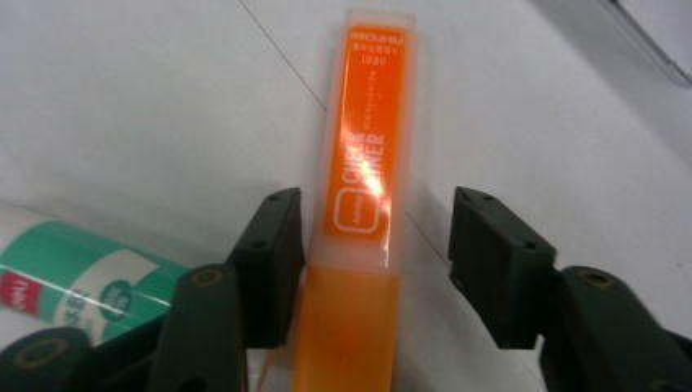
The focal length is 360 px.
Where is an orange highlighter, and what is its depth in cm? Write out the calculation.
Pixel: (371, 154)
Edge pixels: (318, 199), (401, 207)
Span in the image = √((401 − 318)² + (207 − 199)²) = 83 px
Real span ≈ 2.3 cm
Distance = focal length × real span ÷ span in the image = 360 × 2.3 ÷ 83 = 10.0 cm
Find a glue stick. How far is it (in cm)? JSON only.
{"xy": [88, 276], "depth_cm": 8.7}
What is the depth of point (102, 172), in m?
0.116
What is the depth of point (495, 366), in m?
0.110
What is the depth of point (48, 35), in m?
0.121
